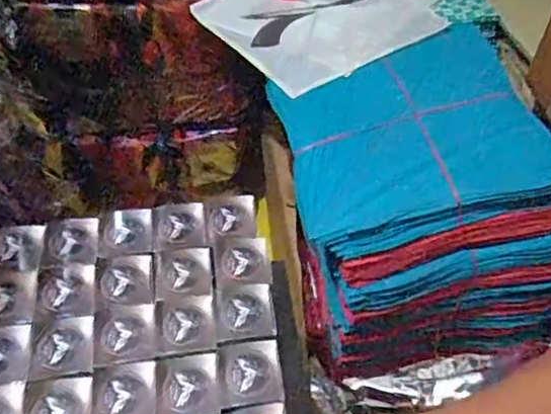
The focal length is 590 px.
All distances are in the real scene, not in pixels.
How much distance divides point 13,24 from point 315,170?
29.84 inches

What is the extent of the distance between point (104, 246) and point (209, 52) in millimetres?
667

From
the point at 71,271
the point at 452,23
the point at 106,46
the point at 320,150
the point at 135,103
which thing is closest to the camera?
the point at 71,271

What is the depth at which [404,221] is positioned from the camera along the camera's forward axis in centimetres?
77.9

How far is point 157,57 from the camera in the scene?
4.061ft

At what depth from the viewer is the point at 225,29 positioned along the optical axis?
1.016 meters

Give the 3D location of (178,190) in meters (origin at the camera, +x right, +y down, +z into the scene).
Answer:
(-0.253, -0.043, 1.545)

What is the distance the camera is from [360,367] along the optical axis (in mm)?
1052

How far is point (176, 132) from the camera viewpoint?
55.89 inches

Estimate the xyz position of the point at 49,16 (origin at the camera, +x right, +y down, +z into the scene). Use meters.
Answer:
(-0.451, -0.379, 1.161)

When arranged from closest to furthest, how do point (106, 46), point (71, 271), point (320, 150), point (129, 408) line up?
point (129, 408) < point (71, 271) < point (320, 150) < point (106, 46)

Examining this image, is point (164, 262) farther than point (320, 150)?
No

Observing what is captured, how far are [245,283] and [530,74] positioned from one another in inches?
22.14

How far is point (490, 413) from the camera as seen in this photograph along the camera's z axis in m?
0.376

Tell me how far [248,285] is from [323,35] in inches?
20.75

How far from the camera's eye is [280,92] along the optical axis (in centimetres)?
95.7

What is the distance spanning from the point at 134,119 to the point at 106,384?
927 mm

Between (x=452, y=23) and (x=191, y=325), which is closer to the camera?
(x=191, y=325)

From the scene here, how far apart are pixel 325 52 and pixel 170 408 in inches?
24.94

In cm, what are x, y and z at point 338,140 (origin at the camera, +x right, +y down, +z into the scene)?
(8.8, -9.4, 81.9)

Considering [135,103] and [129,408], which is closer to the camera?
[129,408]

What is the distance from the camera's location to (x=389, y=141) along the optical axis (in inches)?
32.00

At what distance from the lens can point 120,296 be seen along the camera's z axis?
61.3cm
